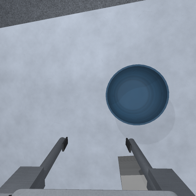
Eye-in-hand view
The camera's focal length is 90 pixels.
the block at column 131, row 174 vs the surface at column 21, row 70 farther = the surface at column 21, row 70
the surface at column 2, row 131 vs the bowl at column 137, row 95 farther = the surface at column 2, row 131
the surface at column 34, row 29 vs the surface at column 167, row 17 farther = the surface at column 34, row 29
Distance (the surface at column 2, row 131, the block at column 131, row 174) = 32.1 centimetres
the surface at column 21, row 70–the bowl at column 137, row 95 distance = 27.9 centimetres
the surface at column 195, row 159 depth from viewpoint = 19.4 centimetres
